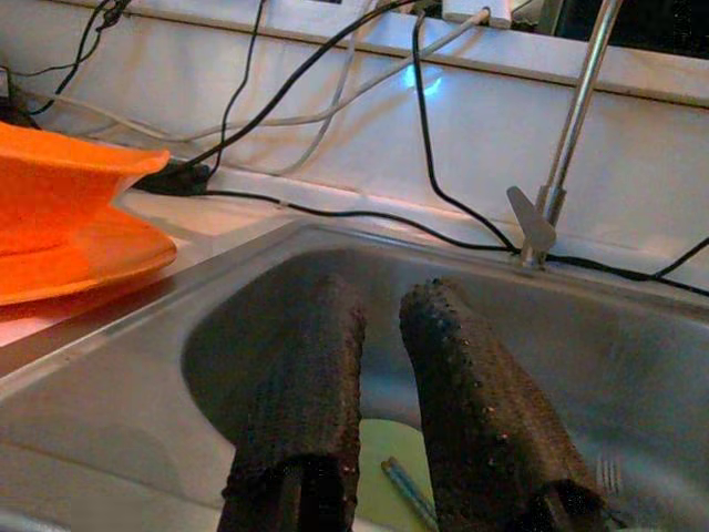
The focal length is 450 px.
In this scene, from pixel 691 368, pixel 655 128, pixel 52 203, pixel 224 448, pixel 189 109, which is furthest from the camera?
pixel 189 109

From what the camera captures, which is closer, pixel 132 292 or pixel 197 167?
pixel 132 292

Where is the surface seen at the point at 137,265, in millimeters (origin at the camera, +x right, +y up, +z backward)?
(-114, -2, -233)

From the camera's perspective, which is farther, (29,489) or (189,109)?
(189,109)

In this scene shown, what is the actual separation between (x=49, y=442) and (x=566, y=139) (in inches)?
18.76

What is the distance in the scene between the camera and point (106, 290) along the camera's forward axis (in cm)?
23.0

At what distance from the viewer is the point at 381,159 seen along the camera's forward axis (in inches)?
21.13

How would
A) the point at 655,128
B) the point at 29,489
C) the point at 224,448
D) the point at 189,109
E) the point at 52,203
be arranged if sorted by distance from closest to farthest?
the point at 29,489 → the point at 224,448 → the point at 52,203 → the point at 655,128 → the point at 189,109

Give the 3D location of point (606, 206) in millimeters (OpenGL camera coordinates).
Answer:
(294, 65, -512)

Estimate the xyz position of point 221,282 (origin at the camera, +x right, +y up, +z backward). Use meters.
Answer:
(-0.086, -0.013, -0.287)

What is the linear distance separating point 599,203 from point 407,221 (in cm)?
22.4

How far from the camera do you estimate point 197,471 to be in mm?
129

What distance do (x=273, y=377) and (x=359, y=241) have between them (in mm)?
397

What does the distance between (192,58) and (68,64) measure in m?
0.179

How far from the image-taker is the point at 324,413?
61 millimetres

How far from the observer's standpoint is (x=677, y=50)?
1.664 feet

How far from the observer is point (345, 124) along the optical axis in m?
0.530

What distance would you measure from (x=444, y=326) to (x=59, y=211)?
0.782ft

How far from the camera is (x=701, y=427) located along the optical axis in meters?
0.411

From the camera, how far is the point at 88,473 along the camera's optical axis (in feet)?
0.397

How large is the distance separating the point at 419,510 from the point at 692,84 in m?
0.479

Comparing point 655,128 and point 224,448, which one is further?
point 655,128

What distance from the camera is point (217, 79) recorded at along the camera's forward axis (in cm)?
54.0
